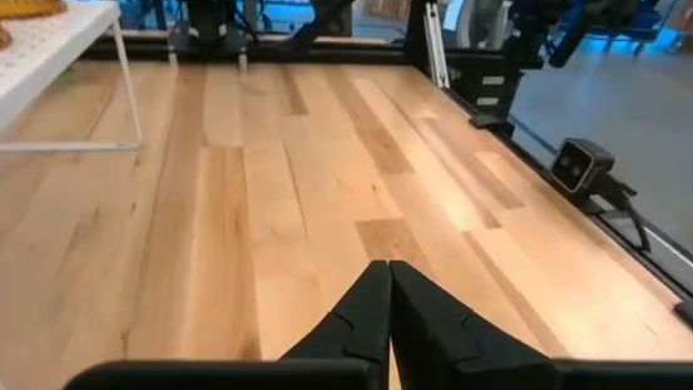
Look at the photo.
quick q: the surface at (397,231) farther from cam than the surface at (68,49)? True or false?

true

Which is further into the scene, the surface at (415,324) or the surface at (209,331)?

surface at (209,331)

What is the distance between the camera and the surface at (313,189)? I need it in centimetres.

42.4

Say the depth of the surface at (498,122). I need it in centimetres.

59.6

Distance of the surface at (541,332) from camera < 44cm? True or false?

true

